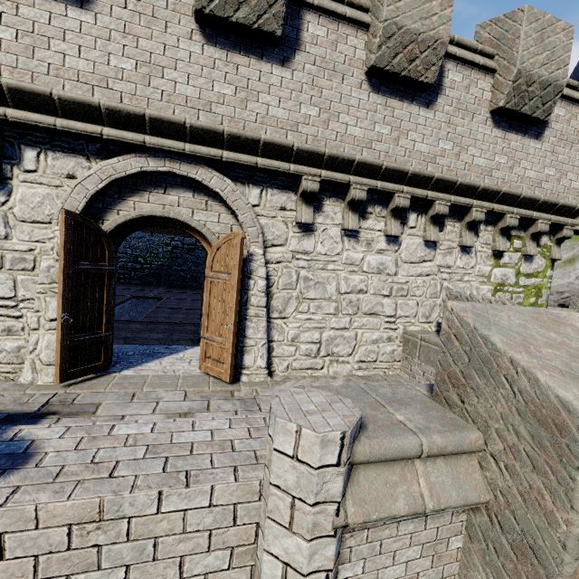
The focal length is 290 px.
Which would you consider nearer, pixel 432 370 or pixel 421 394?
pixel 421 394

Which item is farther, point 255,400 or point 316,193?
point 316,193

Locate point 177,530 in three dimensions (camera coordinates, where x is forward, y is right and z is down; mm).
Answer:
(2182, -842, 1817)

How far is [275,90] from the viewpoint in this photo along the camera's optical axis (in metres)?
5.00

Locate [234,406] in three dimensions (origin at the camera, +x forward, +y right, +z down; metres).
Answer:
(4.50, -0.85, 1.82)

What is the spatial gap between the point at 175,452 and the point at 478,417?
102 inches

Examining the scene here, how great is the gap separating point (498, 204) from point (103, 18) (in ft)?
26.9

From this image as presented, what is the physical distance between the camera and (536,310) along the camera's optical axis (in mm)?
3016

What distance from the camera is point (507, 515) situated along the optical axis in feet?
6.88

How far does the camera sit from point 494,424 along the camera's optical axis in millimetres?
2238

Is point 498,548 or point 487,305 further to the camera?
point 487,305

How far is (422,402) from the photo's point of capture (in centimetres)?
279

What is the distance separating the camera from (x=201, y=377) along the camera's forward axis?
539 cm

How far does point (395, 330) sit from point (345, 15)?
611cm

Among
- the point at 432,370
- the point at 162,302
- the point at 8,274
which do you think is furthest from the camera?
the point at 162,302

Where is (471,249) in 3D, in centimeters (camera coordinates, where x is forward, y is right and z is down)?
(690, 435, -96)

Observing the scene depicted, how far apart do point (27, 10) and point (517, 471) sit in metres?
7.63

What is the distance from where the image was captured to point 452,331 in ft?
8.79

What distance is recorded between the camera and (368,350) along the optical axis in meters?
6.43

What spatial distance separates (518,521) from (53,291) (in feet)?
19.9

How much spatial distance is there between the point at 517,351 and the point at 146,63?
6007 millimetres

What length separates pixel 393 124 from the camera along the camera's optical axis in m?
5.64

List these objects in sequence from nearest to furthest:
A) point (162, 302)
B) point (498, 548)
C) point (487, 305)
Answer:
point (498, 548), point (487, 305), point (162, 302)
